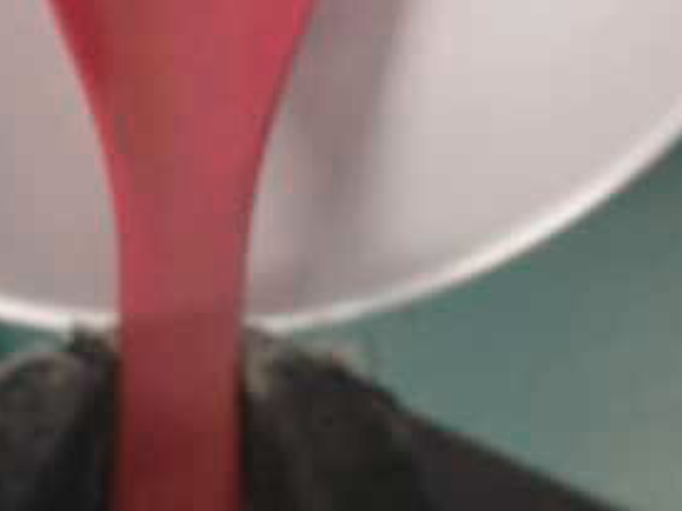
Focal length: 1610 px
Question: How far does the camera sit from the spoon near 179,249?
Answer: 6.4 inches.

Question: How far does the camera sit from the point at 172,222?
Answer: 6.4 inches.

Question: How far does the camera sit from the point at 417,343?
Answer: 10.1 inches.

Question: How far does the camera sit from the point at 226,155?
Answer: 6.5 inches.

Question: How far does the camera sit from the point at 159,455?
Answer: 6.1 inches.

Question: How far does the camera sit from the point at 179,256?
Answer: 6.4 inches.

